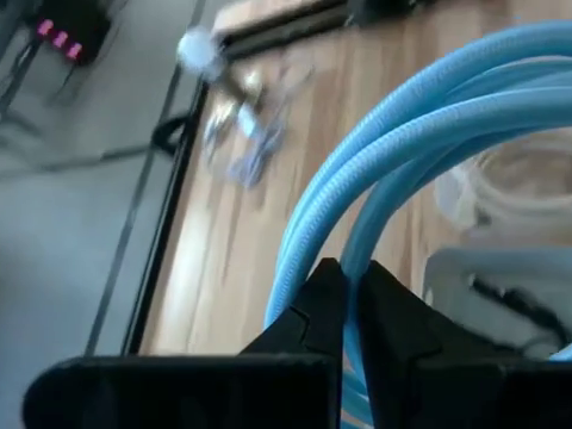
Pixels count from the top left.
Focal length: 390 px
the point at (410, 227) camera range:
0.46 meters
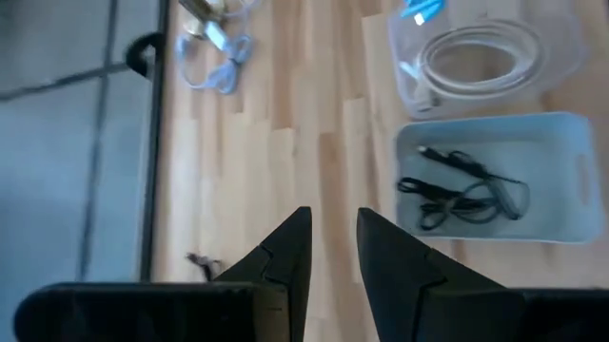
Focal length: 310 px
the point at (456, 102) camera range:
0.37 meters
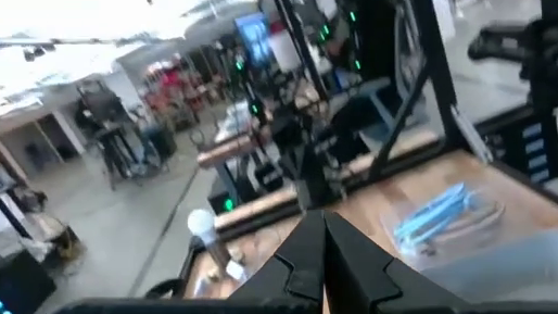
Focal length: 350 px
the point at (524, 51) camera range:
0.82 meters
